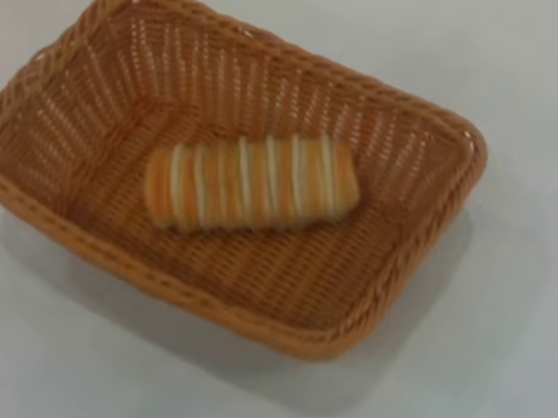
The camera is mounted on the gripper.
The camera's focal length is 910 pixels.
[INFO] the basket at [17, 139] depth (from camera): 599 mm
[INFO] grip width for the bread at [251, 182]: 60 mm
[INFO] the bread at [251, 182] measured length: 142 mm
